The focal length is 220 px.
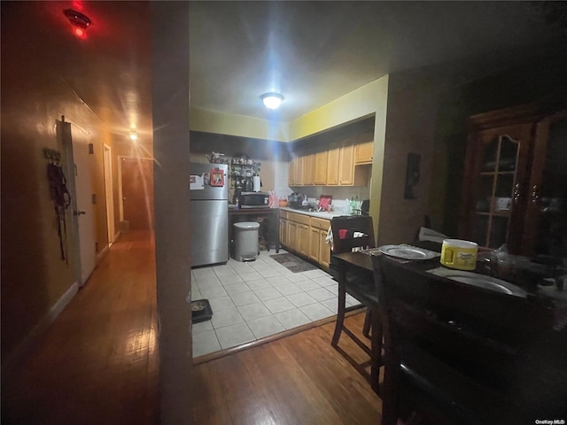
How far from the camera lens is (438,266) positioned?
1.17 meters

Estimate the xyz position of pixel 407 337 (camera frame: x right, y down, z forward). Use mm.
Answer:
(435, 438, 771)

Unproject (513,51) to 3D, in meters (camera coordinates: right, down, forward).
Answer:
(1.92, -1.35, 1.85)

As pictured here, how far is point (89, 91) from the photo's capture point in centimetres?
246

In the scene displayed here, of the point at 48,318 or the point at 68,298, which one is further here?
the point at 68,298

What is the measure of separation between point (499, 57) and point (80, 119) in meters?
4.42

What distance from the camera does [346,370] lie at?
4.82 feet

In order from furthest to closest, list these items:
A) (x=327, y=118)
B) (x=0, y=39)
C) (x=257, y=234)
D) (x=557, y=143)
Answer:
(x=257, y=234), (x=327, y=118), (x=557, y=143), (x=0, y=39)

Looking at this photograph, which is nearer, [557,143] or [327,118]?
[557,143]

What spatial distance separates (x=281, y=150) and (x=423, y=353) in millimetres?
4293

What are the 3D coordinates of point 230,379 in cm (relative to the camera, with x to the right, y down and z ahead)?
(-33, 105, 139)

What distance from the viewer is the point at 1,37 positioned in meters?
1.28

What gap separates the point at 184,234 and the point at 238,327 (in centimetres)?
128

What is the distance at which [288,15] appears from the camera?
4.69 feet

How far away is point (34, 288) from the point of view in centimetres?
168

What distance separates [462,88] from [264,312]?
3.20m

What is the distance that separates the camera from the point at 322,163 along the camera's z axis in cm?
374

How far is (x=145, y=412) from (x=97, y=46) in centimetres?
240

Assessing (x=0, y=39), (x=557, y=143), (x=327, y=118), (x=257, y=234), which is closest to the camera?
(x=0, y=39)

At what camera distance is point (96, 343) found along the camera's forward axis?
1710 millimetres

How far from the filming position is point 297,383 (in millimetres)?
1361

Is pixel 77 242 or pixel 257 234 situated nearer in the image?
pixel 77 242

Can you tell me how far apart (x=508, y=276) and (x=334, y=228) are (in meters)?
0.98
